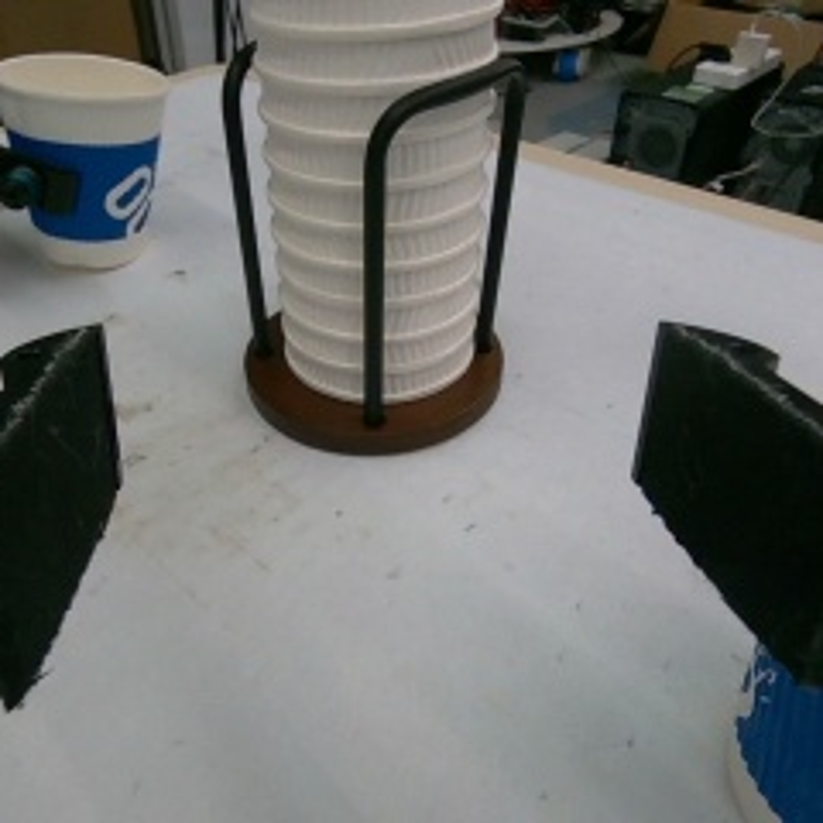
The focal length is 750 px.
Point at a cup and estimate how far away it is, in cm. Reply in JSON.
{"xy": [80, 101], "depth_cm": 33.7}
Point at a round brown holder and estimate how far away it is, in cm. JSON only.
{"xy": [341, 426], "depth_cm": 27.6}
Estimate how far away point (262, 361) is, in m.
0.308
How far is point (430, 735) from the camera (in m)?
0.194
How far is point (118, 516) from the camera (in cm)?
26.2
